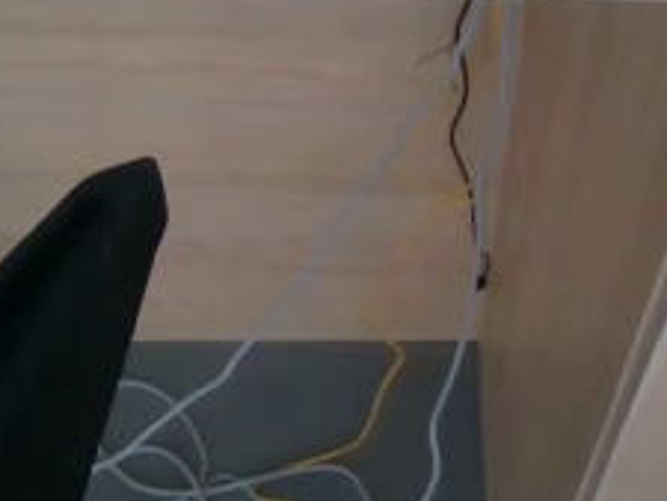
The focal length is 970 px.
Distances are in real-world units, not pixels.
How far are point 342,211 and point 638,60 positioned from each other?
0.659 metres

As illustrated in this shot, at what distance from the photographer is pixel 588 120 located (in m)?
0.621

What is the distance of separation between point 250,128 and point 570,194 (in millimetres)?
456

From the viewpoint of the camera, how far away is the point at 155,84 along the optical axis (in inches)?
39.72

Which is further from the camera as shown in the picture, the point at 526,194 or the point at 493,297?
the point at 493,297

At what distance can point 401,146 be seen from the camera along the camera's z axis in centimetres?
104.4

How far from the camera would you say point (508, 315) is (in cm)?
99.2

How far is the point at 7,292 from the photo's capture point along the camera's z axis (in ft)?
0.343

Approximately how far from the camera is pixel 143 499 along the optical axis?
1.250 metres

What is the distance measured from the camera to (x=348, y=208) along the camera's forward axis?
1130 millimetres

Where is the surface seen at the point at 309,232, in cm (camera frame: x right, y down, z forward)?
(-2.1, -2.1, 116.9)

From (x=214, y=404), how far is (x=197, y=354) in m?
0.082

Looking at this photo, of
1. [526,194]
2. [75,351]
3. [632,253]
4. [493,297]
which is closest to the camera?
[75,351]

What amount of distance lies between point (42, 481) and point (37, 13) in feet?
3.002

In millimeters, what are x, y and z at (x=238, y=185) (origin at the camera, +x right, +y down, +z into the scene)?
(-99, -73, 1119)

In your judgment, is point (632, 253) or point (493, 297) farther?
point (493, 297)

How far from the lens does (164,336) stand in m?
1.365

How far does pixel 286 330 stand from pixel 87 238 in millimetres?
1230

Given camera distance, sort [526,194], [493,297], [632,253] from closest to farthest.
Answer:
[632,253]
[526,194]
[493,297]

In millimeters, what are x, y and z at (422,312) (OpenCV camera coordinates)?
(121, 81, 1272)

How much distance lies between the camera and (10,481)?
3.61 inches

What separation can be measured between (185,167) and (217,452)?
38.5 centimetres

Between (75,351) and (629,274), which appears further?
(629,274)
